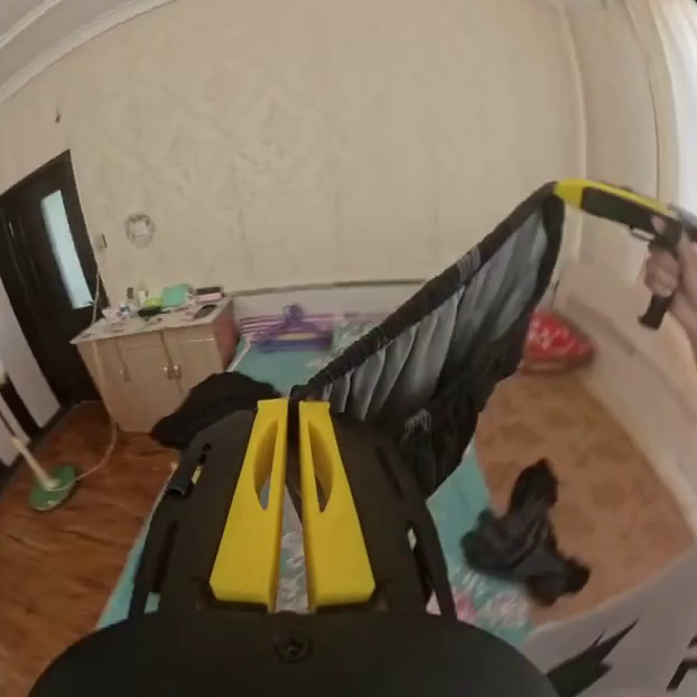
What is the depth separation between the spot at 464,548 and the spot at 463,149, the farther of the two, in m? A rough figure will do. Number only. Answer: 0.7
